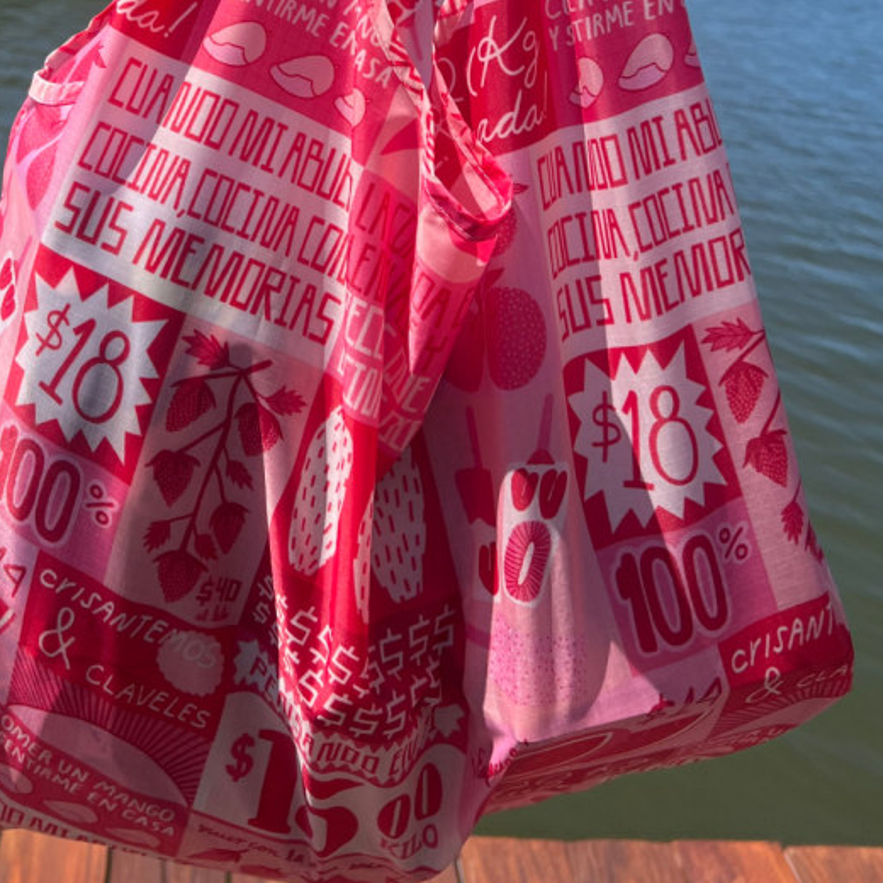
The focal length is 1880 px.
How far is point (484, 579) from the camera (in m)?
1.103
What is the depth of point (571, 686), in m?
1.090
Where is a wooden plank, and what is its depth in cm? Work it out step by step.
Pixel: (732, 861)
Edge pixels: (676, 854), (792, 871)
Apparent size = √((792 − 676)² + (871 − 854)²) = 117 px
Real size ≈ 9.5 cm
Depth = focal length × real size / apparent size = 1880 × 9.5 / 117 = 152.6 cm
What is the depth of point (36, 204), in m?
1.143
